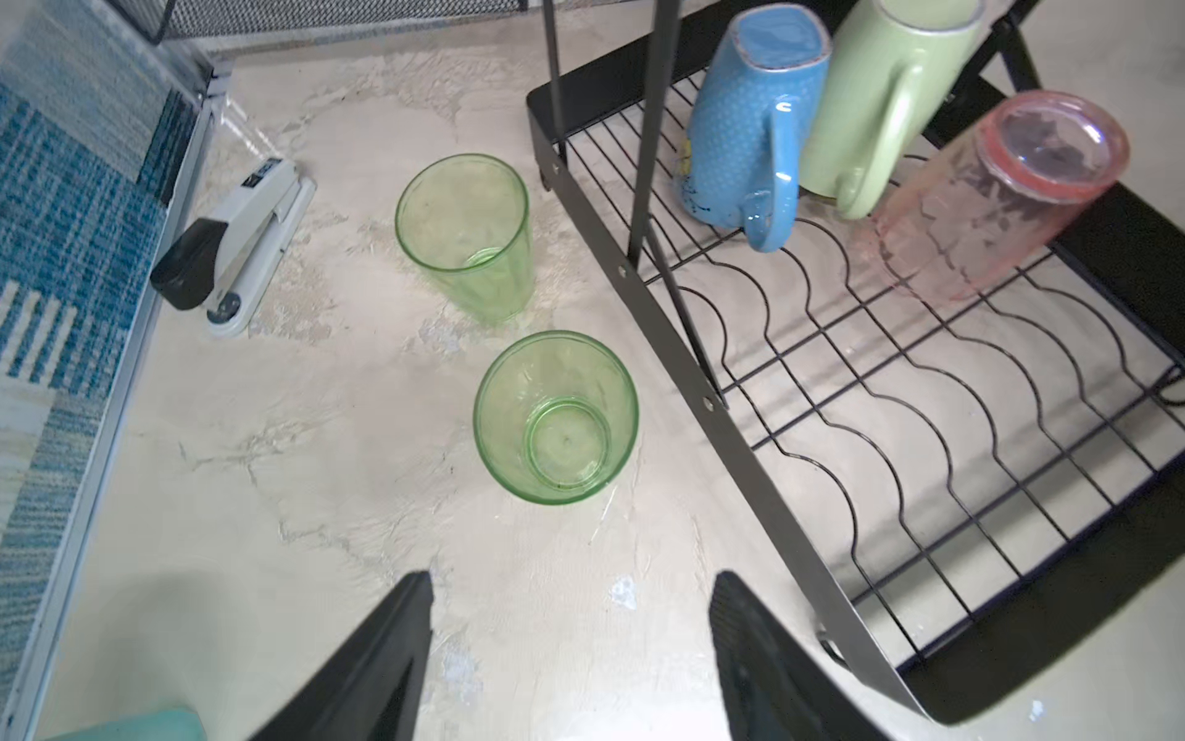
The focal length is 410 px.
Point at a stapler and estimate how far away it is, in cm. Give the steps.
Pixel: (216, 268)
Endpoints: (190, 309), (297, 172)
Size in pixels = sqrt((297 - 190)^2 + (309 - 172)^2) = 174 px
Physical size ≈ 14.6 cm
Distance = focal length * physical size / size in pixels = 410 * 14.6 / 174 = 34.4 cm
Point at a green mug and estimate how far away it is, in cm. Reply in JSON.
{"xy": [903, 42], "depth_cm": 23.1}
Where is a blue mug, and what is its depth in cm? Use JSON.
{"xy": [767, 73], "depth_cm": 22.1}
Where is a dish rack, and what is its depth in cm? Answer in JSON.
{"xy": [952, 456], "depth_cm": 25.8}
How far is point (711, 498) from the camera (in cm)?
27.4
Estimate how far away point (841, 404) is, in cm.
27.1
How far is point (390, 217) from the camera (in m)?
0.381
